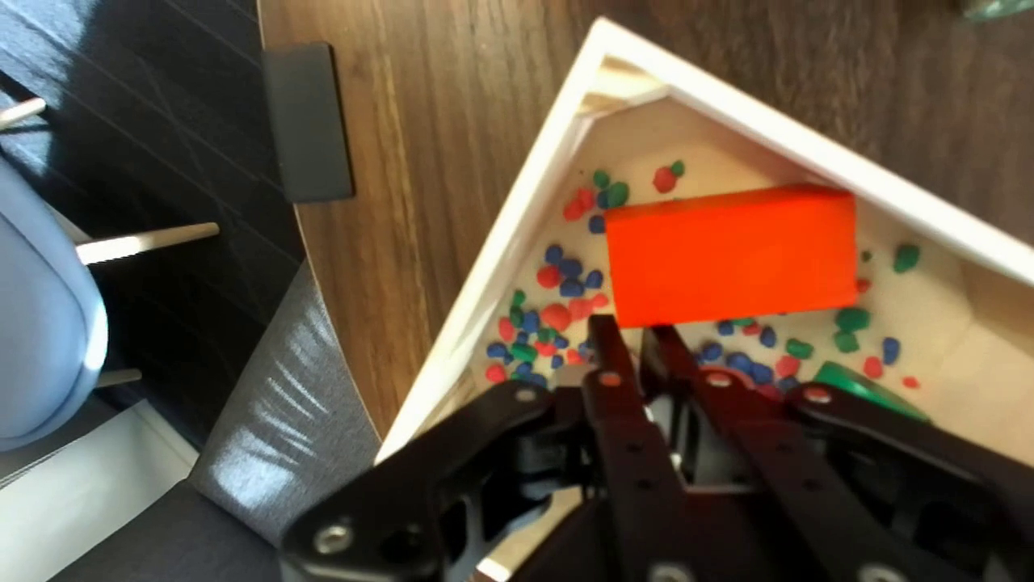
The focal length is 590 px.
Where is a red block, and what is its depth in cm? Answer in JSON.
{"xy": [731, 258], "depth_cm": 15.0}
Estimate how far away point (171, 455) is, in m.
1.577
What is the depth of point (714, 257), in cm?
15.0
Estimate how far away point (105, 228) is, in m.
1.513
